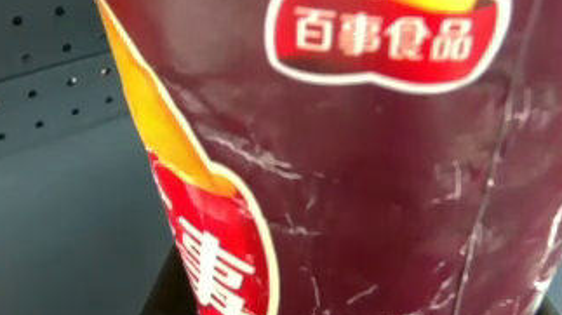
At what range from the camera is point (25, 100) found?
345mm

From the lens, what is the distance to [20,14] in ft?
1.03

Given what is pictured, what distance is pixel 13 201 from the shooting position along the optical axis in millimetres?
336

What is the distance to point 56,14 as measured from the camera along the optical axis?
1.077 ft

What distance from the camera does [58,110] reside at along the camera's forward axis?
0.36 m

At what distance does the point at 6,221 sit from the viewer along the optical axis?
12.77 inches

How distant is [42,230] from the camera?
32.5 centimetres

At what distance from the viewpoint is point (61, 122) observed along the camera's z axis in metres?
0.37
